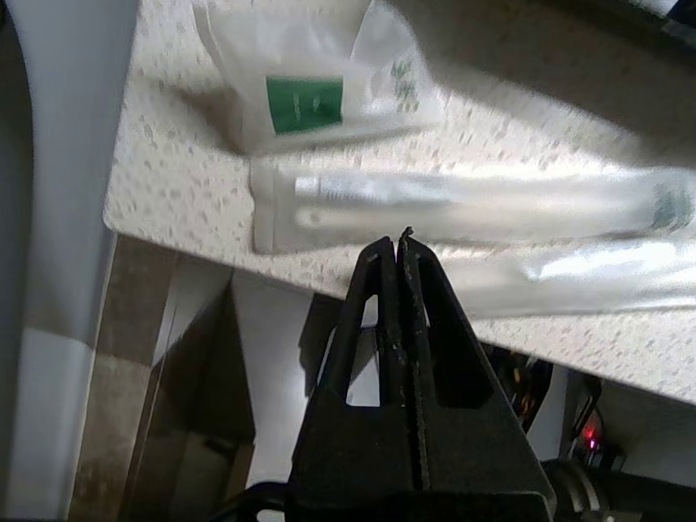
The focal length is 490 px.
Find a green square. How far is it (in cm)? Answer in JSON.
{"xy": [305, 99], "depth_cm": 18.6}
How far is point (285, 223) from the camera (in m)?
0.226
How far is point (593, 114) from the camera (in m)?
0.216
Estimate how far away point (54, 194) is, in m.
0.461
